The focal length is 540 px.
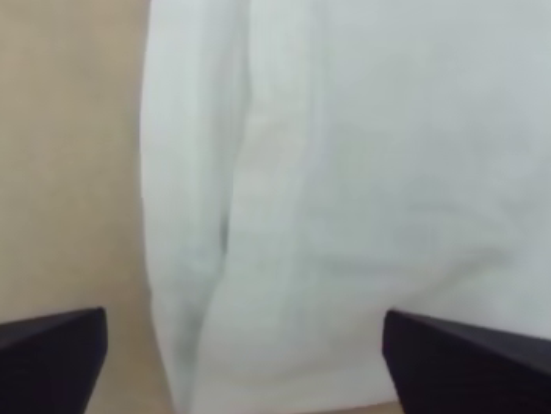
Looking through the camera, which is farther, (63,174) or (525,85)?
(525,85)

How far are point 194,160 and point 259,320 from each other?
52mm

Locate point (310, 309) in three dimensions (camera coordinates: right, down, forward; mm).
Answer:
(11, 32, 164)

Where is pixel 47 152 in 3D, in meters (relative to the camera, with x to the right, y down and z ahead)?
(-0.069, -0.016, 0.154)

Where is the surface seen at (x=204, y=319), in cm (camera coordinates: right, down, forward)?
(-2.1, 3.4, 15.9)

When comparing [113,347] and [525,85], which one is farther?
[525,85]

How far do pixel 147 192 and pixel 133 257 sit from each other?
20 mm

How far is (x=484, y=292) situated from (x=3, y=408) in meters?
0.154

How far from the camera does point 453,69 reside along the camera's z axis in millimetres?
176

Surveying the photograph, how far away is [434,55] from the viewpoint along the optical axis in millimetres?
175

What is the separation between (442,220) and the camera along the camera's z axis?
17.3 cm

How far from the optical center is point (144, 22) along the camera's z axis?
0.160m

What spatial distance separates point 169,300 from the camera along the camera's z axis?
0.158m

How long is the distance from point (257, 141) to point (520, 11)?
115mm

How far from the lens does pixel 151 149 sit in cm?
15.9

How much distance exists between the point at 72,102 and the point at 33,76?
0.053ft

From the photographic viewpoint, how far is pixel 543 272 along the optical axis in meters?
0.179

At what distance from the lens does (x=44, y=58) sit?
155 mm

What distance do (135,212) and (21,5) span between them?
0.079m

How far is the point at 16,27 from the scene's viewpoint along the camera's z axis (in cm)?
15.4
